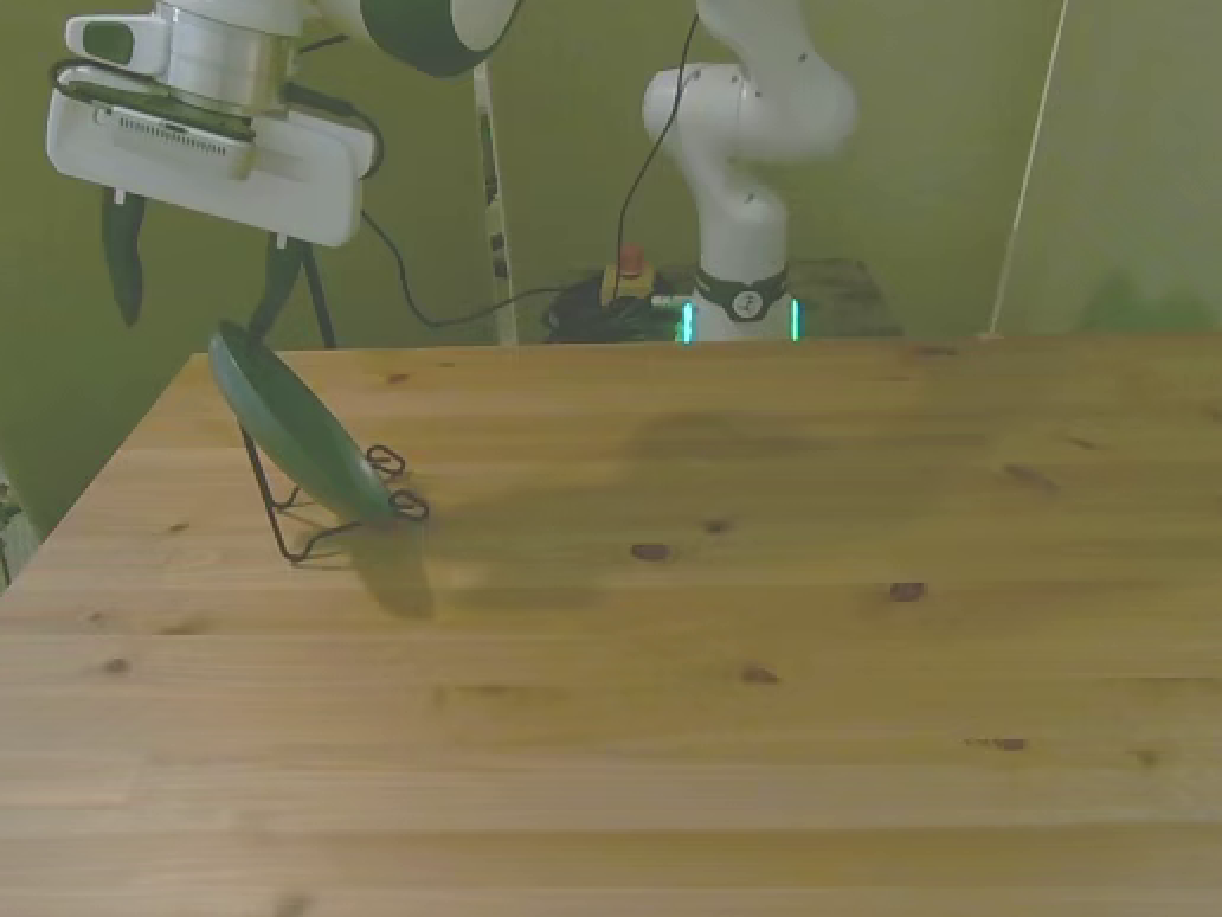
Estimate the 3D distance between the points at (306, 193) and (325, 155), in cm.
2.9
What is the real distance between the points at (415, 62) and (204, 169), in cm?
15.6
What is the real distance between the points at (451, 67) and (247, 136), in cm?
14.0
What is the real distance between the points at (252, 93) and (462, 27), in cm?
13.8
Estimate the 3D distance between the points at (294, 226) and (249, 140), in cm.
6.0
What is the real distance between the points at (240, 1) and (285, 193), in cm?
11.8
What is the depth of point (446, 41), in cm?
56.9
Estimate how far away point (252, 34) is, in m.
0.55
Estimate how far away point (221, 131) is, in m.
0.59
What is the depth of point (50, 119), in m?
0.59
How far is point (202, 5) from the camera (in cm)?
53.9
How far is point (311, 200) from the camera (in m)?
0.61
